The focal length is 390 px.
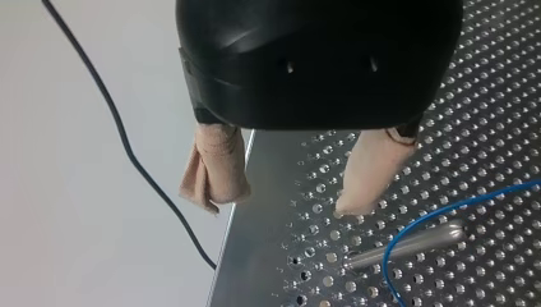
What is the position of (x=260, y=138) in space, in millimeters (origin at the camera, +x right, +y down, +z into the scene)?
(-13, -25, 368)

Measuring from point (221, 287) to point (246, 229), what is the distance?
51 millimetres

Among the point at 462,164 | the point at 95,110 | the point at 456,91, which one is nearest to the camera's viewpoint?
the point at 95,110

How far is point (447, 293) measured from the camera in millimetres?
346

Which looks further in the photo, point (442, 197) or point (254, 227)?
point (442, 197)

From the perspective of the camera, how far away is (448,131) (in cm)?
40.6

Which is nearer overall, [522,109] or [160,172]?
[160,172]

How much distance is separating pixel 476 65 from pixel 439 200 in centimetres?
17.8

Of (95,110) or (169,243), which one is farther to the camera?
(95,110)

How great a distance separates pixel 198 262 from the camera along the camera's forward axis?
0.32 metres

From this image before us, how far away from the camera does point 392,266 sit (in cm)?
34.6

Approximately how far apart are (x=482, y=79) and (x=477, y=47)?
4.4 centimetres

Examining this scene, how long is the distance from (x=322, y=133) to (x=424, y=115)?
116mm

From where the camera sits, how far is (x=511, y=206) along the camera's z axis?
0.39 metres

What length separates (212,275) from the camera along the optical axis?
32.3 centimetres

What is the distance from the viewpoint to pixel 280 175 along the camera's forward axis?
0.36 m

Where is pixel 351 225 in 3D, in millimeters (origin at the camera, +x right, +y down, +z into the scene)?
(70, 55, 353)

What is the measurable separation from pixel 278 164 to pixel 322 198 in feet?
0.17

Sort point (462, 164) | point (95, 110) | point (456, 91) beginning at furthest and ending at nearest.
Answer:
point (456, 91) → point (462, 164) → point (95, 110)

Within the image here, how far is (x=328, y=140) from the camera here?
379 mm

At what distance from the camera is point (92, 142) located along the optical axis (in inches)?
13.92

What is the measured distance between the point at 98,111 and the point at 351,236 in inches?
10.22

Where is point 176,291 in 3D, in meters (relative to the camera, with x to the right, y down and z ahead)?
(-0.079, 0.101, 0.315)
